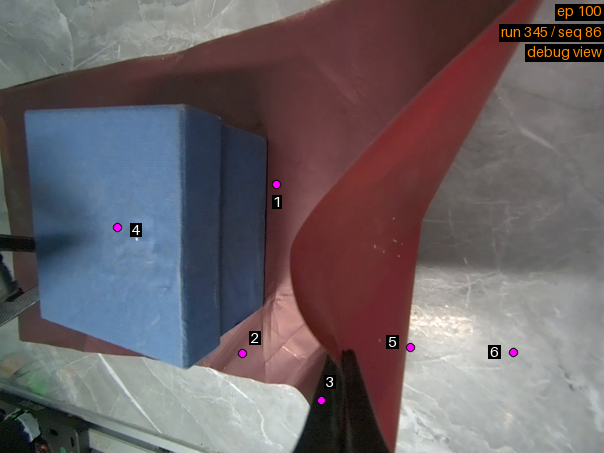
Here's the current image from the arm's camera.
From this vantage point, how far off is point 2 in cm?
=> 23 centimeters
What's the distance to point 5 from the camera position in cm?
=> 16 centimeters
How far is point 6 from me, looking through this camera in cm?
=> 14 centimeters
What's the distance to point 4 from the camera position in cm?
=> 16 centimeters
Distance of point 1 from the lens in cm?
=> 19 centimeters
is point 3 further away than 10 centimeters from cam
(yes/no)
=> No
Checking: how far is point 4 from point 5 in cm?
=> 19 centimeters
